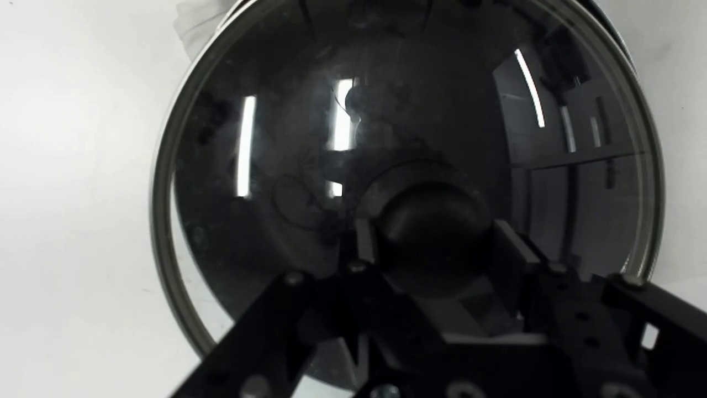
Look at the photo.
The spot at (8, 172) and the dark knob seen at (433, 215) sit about 34.1 cm from each other.
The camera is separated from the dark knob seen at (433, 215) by 15.3 cm.
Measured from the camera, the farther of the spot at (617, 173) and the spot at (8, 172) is the spot at (8, 172).
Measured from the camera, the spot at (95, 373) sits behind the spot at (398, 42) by 15.8 cm.
